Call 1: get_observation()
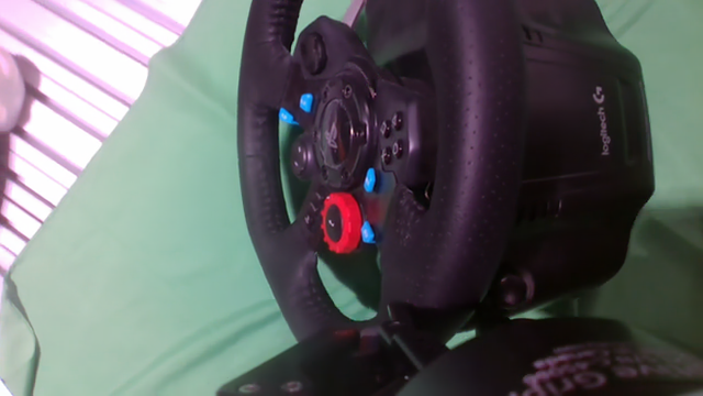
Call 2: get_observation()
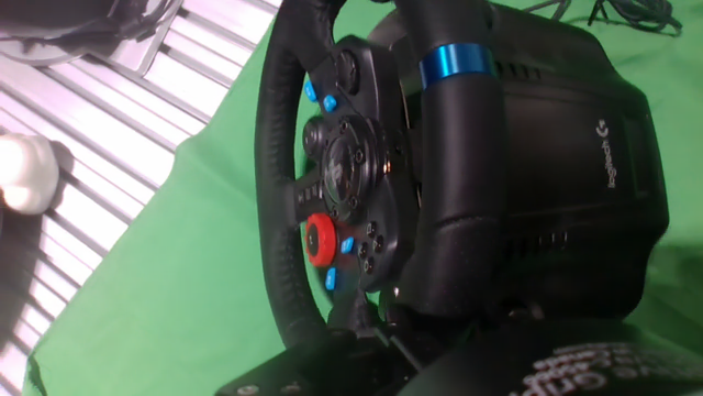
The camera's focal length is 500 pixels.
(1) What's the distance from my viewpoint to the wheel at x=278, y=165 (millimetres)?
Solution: 322 millimetres
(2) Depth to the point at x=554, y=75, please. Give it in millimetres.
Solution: 280 millimetres
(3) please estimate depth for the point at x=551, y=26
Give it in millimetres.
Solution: 304 millimetres
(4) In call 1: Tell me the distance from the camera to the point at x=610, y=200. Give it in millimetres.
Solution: 288 millimetres
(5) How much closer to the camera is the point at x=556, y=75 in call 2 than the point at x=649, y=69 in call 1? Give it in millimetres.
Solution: 129 millimetres
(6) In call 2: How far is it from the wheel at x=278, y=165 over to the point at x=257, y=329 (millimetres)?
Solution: 222 millimetres
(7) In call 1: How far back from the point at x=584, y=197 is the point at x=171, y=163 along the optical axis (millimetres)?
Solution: 219 millimetres
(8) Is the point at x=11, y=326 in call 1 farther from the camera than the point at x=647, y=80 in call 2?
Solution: yes
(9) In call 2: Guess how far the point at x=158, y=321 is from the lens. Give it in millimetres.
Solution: 509 millimetres
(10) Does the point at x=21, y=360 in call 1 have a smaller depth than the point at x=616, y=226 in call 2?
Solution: no
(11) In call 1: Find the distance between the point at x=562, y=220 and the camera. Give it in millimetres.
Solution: 276 millimetres
